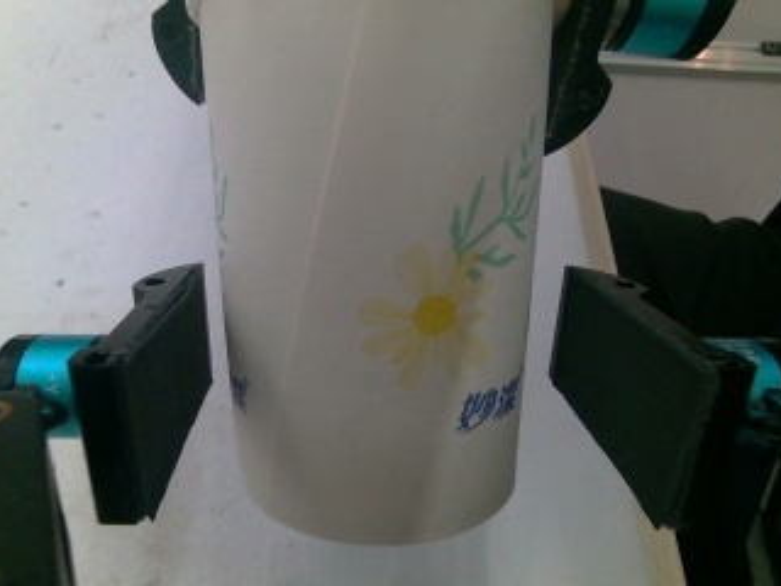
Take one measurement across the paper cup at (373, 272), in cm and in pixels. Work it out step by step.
Actual span ≈ 4.4 cm
Opposite edges: (223, 272), (530, 272)
Apparent span = 530 - 223 = 307 px
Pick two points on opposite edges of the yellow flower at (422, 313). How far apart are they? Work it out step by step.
Actual span ≈ 1.6 cm
Opposite edges: (420, 247), (424, 367)
Apparent span = √((424 - 420)² + (367 - 247)²) = 120 px
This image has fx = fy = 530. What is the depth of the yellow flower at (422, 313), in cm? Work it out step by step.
Distance from the camera = focal length · actual span / apparent span = 530 · 1.6 / 120 = 7.1 cm
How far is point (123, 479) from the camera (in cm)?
7.1
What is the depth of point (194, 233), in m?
0.21
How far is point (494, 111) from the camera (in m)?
0.06
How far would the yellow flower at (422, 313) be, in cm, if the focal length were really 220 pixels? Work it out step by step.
Distance from the camera = focal length · actual span / apparent span = 220 · 1.6 / 120 = 2.9 cm
